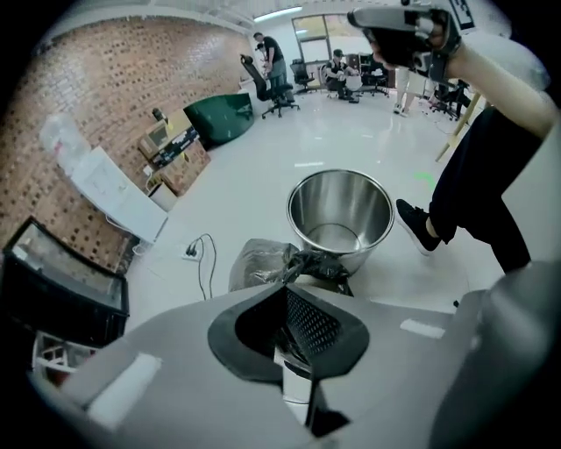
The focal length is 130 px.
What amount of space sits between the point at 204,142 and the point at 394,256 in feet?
8.037

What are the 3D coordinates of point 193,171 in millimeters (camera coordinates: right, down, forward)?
(-971, -528, 1234)

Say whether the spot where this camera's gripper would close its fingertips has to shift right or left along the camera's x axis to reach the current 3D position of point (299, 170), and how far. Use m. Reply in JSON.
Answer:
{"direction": "right", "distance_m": 0.106}

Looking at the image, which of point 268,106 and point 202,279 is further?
point 268,106

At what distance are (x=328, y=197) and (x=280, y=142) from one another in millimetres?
1094

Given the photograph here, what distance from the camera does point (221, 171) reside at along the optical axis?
1.182m

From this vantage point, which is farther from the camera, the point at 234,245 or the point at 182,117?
the point at 182,117

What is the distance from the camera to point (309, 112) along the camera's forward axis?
65.09 inches

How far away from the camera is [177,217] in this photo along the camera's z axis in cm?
96.6

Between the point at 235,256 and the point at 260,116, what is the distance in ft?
8.752

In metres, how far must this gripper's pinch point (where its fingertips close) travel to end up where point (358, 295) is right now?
0.457

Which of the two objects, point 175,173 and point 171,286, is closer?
point 171,286

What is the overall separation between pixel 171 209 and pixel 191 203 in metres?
0.322

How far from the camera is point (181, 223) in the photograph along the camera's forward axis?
90.0 centimetres

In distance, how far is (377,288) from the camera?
0.397m

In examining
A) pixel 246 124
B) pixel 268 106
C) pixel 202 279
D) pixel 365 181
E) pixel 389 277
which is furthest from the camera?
pixel 268 106

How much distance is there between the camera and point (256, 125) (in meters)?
1.810

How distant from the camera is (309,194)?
0.375 meters

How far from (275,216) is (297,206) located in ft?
1.148

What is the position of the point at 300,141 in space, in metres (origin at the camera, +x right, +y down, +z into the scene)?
(0.163, -0.730, 1.125)

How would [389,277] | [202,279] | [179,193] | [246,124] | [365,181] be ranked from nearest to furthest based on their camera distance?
[365,181] → [389,277] → [202,279] → [179,193] → [246,124]

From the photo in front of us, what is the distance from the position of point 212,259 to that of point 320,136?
1324mm

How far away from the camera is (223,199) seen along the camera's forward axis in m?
0.907

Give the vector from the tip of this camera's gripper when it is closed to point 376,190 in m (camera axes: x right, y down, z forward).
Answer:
(0.233, -0.128, 0.185)

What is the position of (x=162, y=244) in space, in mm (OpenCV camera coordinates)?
(-955, 194, 833)

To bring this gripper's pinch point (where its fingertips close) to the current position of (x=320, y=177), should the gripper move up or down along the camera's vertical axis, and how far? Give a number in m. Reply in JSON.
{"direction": "up", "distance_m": 0.173}

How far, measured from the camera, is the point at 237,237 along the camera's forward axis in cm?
68.5
